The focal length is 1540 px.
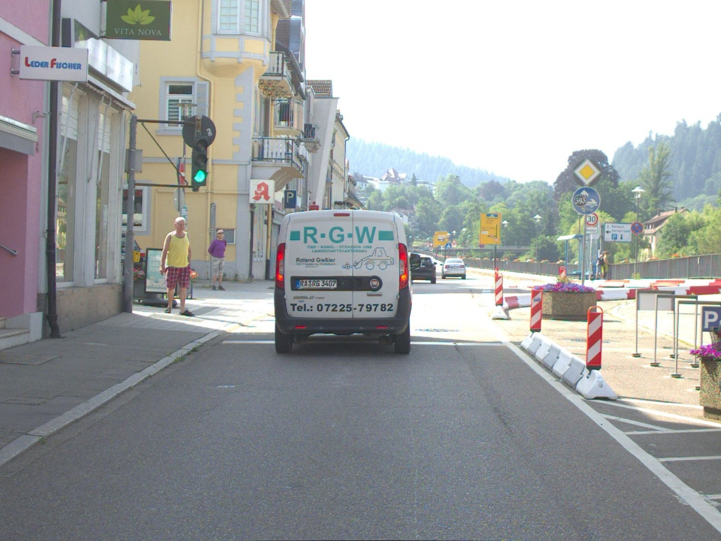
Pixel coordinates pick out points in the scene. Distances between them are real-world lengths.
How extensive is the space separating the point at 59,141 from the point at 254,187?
104 feet

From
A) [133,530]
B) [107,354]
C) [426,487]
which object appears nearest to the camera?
[133,530]

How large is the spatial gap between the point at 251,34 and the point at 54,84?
32.3 m

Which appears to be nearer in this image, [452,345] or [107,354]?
[107,354]

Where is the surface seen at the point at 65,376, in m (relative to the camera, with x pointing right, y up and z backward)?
(-3.00, -1.07, -15.72)

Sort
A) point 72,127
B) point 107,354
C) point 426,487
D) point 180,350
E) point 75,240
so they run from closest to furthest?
1. point 426,487
2. point 107,354
3. point 180,350
4. point 72,127
5. point 75,240

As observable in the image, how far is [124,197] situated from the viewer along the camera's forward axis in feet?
86.3

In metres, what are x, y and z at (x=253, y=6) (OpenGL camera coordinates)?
(-3.63, 8.83, -52.09)

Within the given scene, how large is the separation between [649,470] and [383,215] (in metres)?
9.23

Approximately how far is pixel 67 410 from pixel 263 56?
131 feet

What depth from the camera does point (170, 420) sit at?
12.7m

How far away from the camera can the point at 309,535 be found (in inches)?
307

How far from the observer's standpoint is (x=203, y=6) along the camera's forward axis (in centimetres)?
5262

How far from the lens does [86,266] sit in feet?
76.8

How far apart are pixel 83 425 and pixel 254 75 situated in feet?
134

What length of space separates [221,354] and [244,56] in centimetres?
3360

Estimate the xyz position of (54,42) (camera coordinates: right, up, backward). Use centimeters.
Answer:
(-393, 291, -1984)

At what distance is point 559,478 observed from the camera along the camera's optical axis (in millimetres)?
9900

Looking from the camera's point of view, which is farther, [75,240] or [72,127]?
[75,240]

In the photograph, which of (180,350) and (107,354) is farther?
(180,350)

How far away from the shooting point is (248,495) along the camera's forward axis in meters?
9.11

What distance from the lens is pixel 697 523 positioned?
8473 millimetres

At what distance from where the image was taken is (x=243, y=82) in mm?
52488
